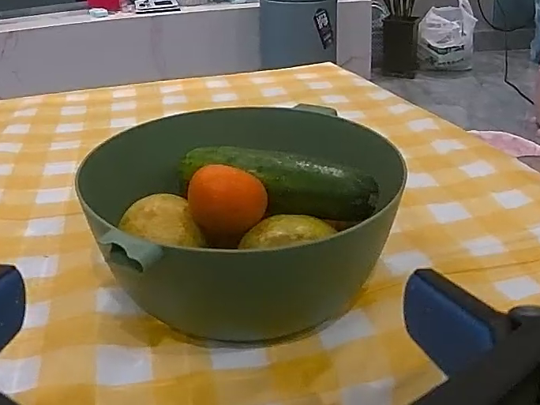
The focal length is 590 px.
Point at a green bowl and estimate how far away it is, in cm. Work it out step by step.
Pixel: (253, 296)
Edges: (90, 226), (392, 223)
Size in pixels = √((392 − 90)² + (226 − 223)²) = 302 px
True size ≈ 15.6 cm
Depth = focal length × true size ÷ size in pixels = 590 × 15.6 ÷ 302 = 30.5 cm
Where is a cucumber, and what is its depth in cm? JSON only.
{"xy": [301, 185], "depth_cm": 33.2}
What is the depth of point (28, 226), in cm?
45.1
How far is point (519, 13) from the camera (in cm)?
248.6
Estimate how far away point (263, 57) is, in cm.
191.3
